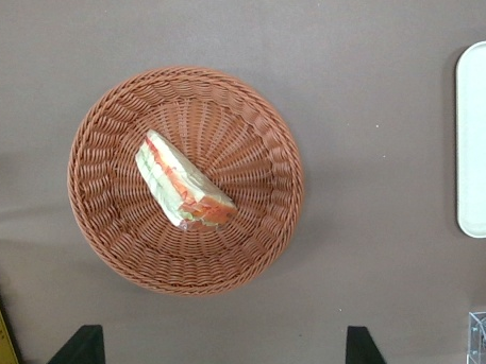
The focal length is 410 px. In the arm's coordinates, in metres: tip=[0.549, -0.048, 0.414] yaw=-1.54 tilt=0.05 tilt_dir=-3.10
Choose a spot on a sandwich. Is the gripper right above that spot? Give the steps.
Sandwich: at (181, 183)
Where the gripper would land: (248, 175)
Gap right in the picture ≈ -0.073 m
Gap up in the picture ≈ 0.007 m
Picture right, in the arm's axes = (cos(yaw), sin(yaw)) = (cos(-1.54), sin(-1.54)) = (0.031, -1.000)
Picture up, in the arm's axes = (-sin(yaw), cos(yaw)) = (1.000, 0.031)
Move = gap right * picture right + gap up * picture up = -0.073 * (0.031, -1.000) + 0.007 * (1.000, 0.031) = (0.005, 0.073) m
Target = tip + move = (0.549, -0.048) + (0.005, 0.073) = (0.554, 0.025) m
Distance to move = sqrt(0.005^2 + 0.073^2) = 0.073 m
Lined up (within 0.02 m)? 0.073 >= 0.02, so no
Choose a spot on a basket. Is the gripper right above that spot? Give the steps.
Basket: at (107, 217)
Where the gripper would land: (248, 175)
Gap right in the picture ≈ -0.190 m
Gap up in the picture ≈ -0.052 m
Picture right, in the arm's axes = (cos(yaw), sin(yaw)) = (cos(-1.54), sin(-1.54)) = (0.031, -1.000)
Picture up, in the arm's axes = (-sin(yaw), cos(yaw)) = (1.000, 0.031)
Move = gap right * picture right + gap up * picture up = -0.190 * (0.031, -1.000) + (-0.052) * (1.000, 0.031) = (-0.058, 0.188) m
Target = tip + move = (0.549, -0.048) + (-0.058, 0.188) = (0.491, 0.140) m
Distance to move = sqrt((-0.058)^2 + 0.188^2) = 0.197 m
Lined up (within 0.02 m)? 0.197 >= 0.02, so no
